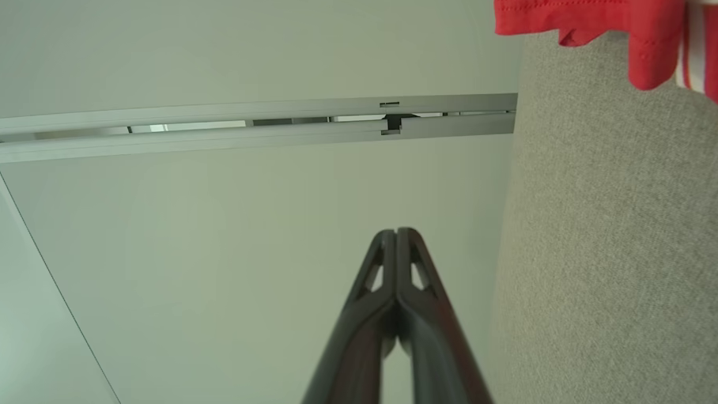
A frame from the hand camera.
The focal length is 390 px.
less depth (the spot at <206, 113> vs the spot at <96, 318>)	spot at <206, 113>
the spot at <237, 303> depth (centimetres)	80
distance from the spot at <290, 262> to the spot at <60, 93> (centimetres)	46
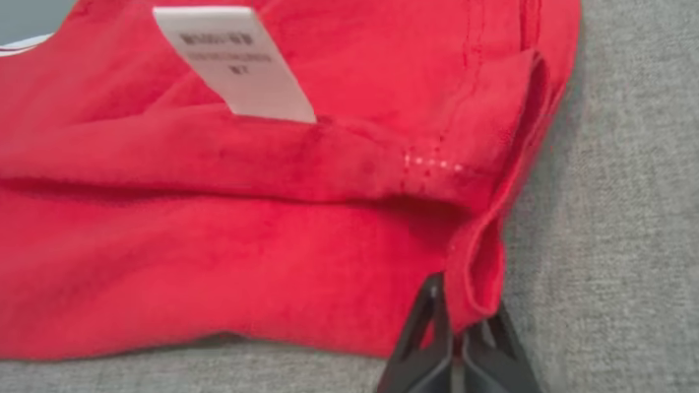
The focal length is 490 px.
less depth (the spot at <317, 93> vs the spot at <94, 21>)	spot at <317, 93>
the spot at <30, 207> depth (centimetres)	18
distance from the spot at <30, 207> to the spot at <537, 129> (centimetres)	16
